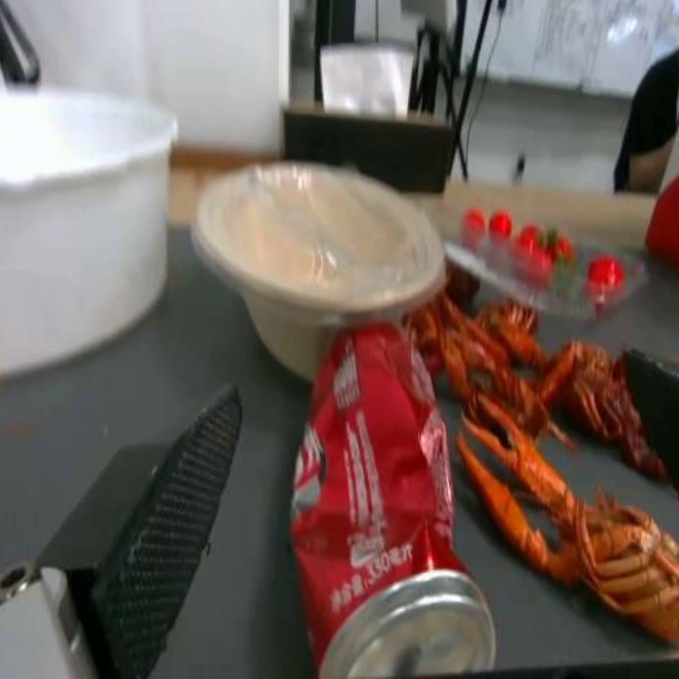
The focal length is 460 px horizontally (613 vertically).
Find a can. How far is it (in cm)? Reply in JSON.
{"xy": [396, 609], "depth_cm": 12.4}
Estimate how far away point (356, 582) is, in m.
0.13
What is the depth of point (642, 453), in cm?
25.6
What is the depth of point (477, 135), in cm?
268.4
